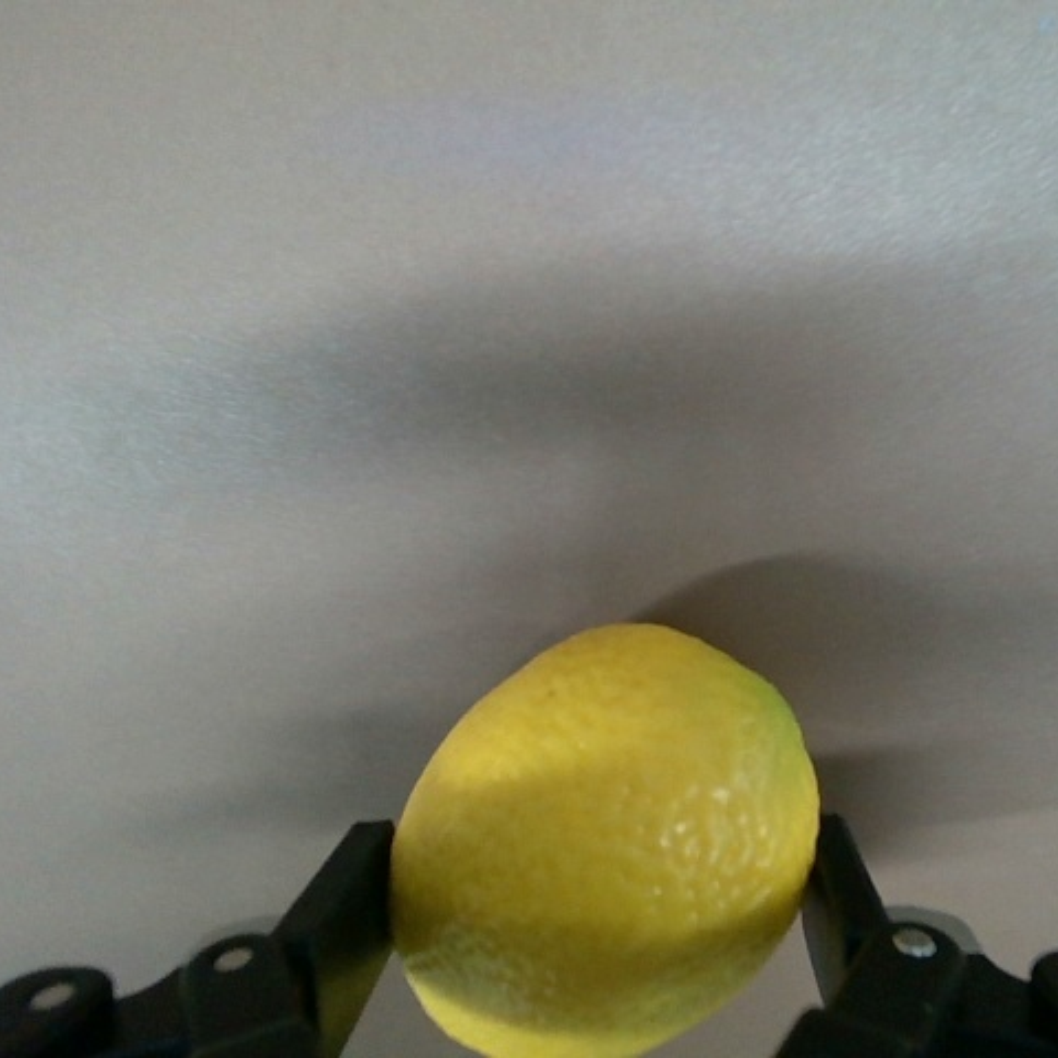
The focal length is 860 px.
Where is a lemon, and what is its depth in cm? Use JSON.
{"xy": [602, 849], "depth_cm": 11.5}
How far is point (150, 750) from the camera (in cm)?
19.5
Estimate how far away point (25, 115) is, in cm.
15.9
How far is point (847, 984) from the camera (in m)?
0.10
